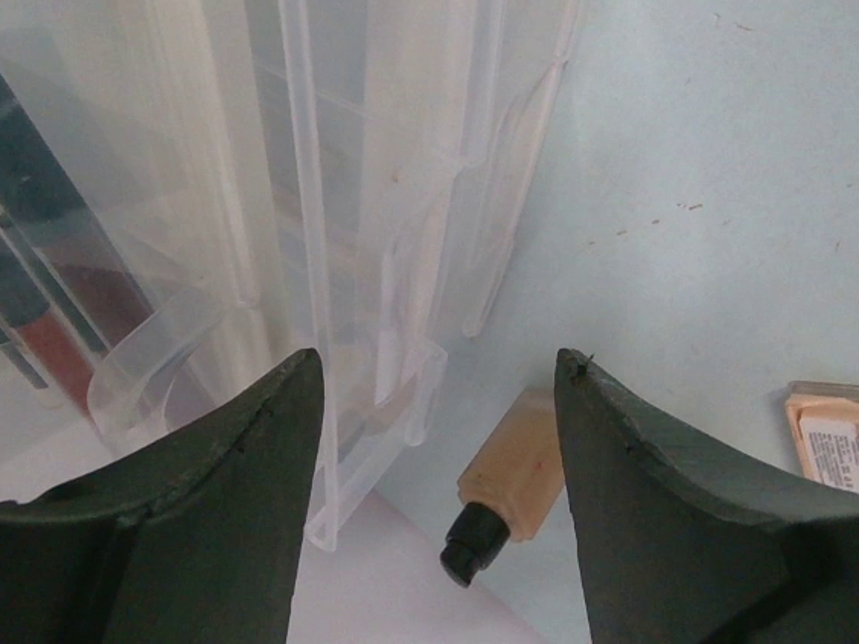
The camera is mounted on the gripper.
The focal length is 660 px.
Is the black cap near <480, 530> too wide to fit in a gripper that opens to 20 mm?
Yes

Please state how far the beige bottle near <510, 480> has to travel left/right, up/down and forward/back, in directions relative to the camera, to get to the black cap near <480, 530>.
14 mm left, 20 mm down and 8 mm back

